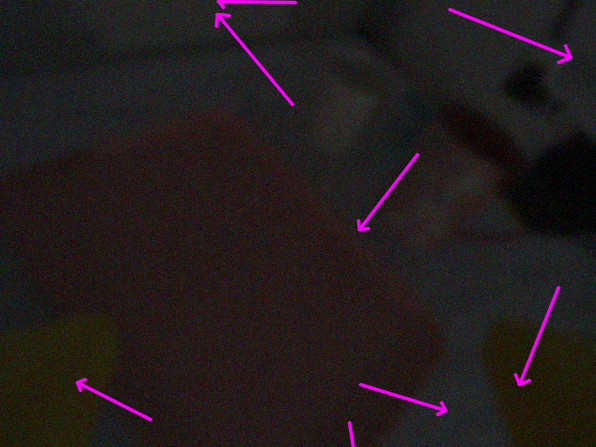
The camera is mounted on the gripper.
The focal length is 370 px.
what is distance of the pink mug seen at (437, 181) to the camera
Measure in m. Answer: 0.306 meters.
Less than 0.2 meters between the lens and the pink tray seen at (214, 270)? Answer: No.
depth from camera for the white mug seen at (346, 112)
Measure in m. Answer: 0.411 meters.
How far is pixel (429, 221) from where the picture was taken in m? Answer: 0.331 meters.
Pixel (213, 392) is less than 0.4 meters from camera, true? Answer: Yes.
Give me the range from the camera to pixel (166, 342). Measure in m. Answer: 0.294 meters.
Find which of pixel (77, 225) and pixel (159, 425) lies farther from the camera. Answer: Pixel (77, 225).
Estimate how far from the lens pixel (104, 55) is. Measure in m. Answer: 0.478 meters.
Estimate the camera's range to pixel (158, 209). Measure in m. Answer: 0.360 meters.
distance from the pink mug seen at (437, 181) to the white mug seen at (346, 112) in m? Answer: 0.151 meters.
